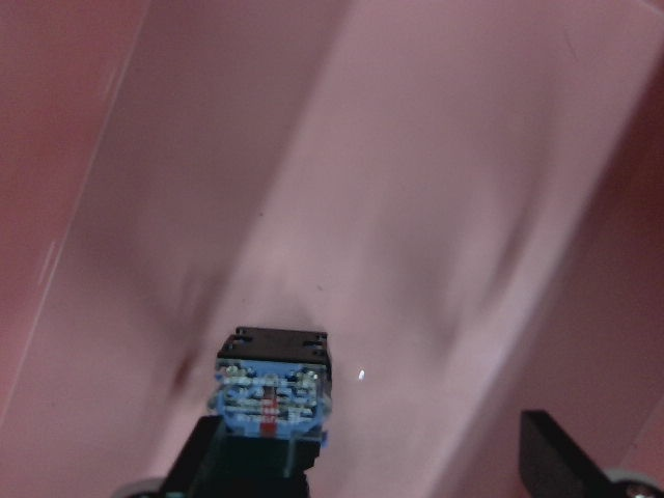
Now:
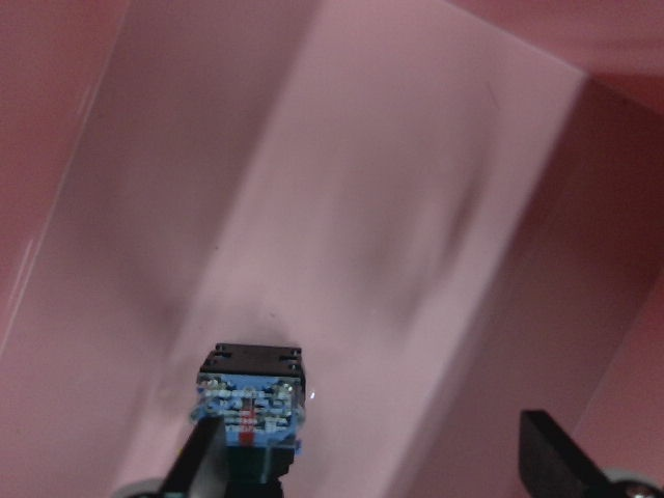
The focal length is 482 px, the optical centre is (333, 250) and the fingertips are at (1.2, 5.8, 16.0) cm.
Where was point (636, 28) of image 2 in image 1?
out of view
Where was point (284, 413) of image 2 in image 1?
[309, 403]
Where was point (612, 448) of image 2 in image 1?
out of view
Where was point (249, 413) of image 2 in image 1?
[271, 402]
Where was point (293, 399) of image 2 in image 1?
[318, 388]
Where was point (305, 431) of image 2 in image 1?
[332, 421]
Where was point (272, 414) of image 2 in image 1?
[296, 404]
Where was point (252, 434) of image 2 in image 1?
[274, 424]
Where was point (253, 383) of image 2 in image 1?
[275, 370]
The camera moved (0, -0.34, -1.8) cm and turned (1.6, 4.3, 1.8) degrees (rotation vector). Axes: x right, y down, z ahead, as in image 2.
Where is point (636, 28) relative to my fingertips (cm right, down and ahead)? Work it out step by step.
In image 1: out of view, so can't triangulate
Depth ≈ 14.8 cm
Right of the camera = (x - centre x) · depth / focal length = (636 - 333) · 14.8 / 482 = 9.3 cm
Down from the camera = (y - centre y) · depth / focal length = (28 - 250) · 14.8 / 482 = -6.8 cm
Offset = (right, down, depth) - fingertips = (9.3, -6.8, 14.8) - (1.2, 5.8, 16.0) = (8.1, -12.6, -1.2) cm
Is that point where the fingertips would close? no
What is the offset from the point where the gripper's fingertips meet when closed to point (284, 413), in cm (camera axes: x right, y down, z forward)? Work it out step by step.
In image 1: (309, 403)
Lens distortion: small
Corrected for the turn = (309, 403) rotated by (-1.6, -4.3, -1.8) degrees = (277, 420)
Shift in x = 277 - 284 = -7 px, too small to triangulate
Depth ≈ 15.6 cm
Right of the camera = (x - centre x) · depth / focal length = (284 - 333) · 15.6 / 482 = -1.6 cm
Down from the camera = (y - centre y) · depth / focal length = (413 - 250) · 15.6 / 482 = 5.3 cm
Offset = (right, down, depth) - fingertips = (-1.6, 5.3, 15.6) - (1.2, 5.8, 16.0) = (-2.8, -0.5, -0.4) cm
Is that point where the fingertips would close? maybe
